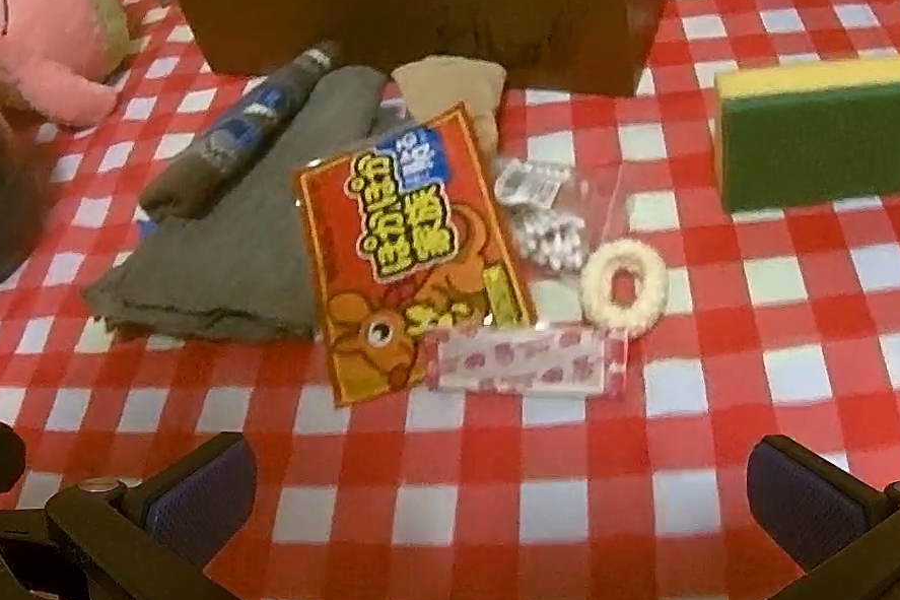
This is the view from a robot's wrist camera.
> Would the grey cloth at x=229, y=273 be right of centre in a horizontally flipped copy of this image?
Yes.
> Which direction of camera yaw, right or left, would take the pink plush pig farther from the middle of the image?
Right.
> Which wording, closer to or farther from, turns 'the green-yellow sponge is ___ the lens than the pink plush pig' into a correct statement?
Closer to.
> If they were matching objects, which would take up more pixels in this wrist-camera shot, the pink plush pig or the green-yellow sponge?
The green-yellow sponge.
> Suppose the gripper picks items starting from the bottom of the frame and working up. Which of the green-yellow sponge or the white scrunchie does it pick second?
The green-yellow sponge.
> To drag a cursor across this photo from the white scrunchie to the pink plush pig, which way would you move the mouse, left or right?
Left.
